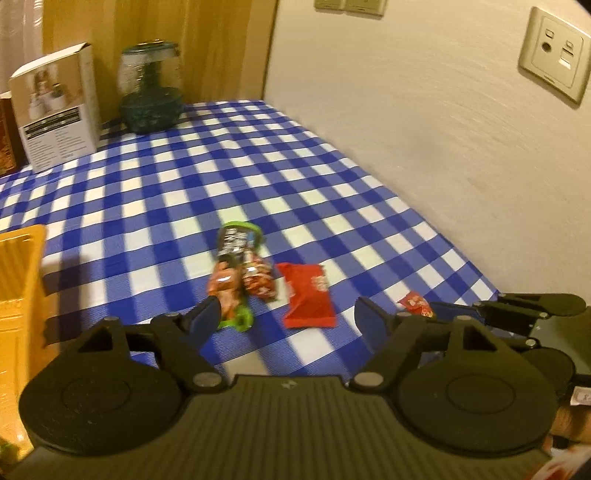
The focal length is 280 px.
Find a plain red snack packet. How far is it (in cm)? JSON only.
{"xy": [310, 307], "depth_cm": 21.5}
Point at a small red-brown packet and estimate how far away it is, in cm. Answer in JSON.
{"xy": [413, 302], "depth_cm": 21.0}
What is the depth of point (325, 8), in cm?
37.3
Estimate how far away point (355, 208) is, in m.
0.35
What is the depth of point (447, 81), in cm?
26.3
